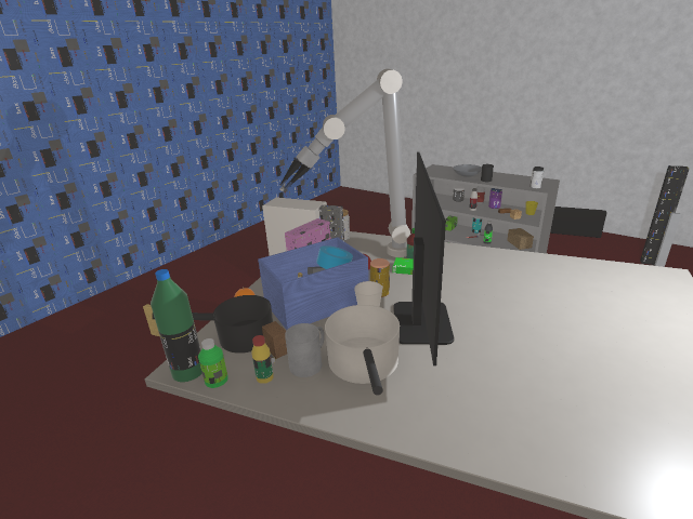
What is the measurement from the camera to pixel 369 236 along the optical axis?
1.952 metres

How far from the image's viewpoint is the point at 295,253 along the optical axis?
1463 millimetres

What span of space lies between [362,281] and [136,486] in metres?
1.464

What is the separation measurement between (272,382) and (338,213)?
85.0cm

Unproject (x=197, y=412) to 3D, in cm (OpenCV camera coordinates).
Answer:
(-79.8, 82.2, 229.9)

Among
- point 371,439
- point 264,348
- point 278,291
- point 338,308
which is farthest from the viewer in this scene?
point 338,308

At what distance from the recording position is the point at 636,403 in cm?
101.0

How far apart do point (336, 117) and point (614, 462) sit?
1254mm

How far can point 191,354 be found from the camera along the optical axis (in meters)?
1.121

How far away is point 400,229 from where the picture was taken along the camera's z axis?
1692 millimetres

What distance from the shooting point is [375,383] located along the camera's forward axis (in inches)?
35.75

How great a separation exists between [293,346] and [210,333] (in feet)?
1.224

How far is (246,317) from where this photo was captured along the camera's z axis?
1379 mm

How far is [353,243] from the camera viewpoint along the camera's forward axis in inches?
74.25

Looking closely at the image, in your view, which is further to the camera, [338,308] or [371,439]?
[338,308]

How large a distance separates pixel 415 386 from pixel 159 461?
1556mm

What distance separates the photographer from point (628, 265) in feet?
5.264

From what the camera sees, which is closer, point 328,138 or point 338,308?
point 338,308

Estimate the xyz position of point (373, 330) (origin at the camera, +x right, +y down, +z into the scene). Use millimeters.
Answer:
(78, 208, 1260)

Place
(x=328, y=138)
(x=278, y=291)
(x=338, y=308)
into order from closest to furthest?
(x=278, y=291) → (x=338, y=308) → (x=328, y=138)

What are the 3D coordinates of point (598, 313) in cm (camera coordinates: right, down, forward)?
(78.8, 16.8, 134.2)

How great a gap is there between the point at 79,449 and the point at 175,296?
5.349 ft

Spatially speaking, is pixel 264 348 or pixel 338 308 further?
pixel 338 308
